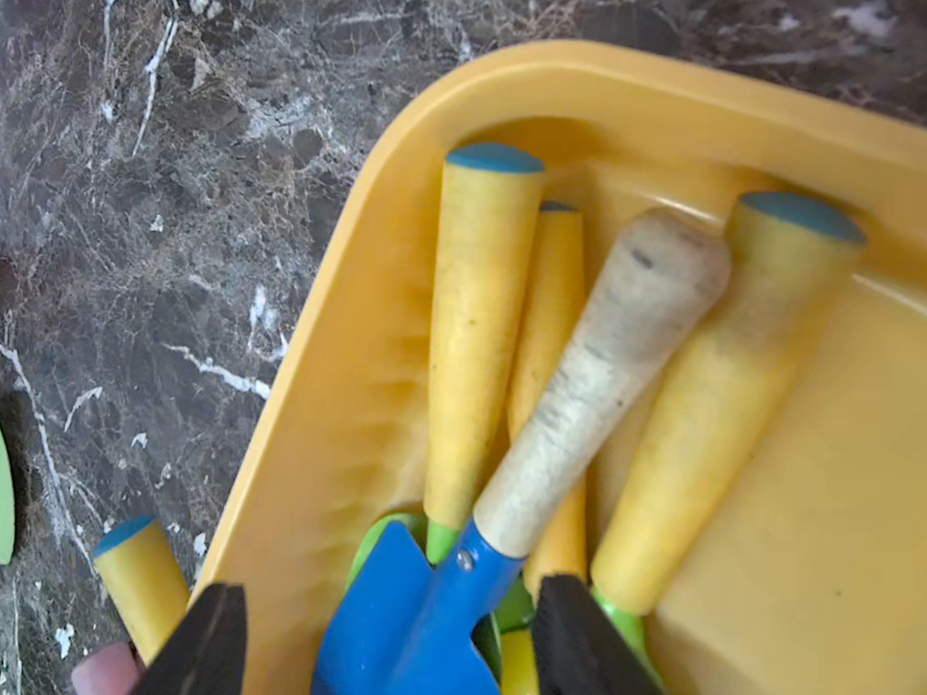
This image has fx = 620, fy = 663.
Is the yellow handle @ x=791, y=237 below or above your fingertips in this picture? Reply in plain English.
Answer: The yellow handle @ x=791, y=237 appears above the fingertips in the picture.
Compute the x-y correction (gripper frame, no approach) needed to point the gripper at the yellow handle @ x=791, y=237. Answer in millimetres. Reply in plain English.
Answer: The in-plane displacement from the gripper axis to the yellow handle @ x=791, y=237 amounts to 83 millimetres to the right and 37 millimetres up.
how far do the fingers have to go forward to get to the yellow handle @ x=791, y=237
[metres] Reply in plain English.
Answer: In the gripper's forward direction, the gap from the tips to the yellow handle @ x=791, y=237 measures 0.052 metres.
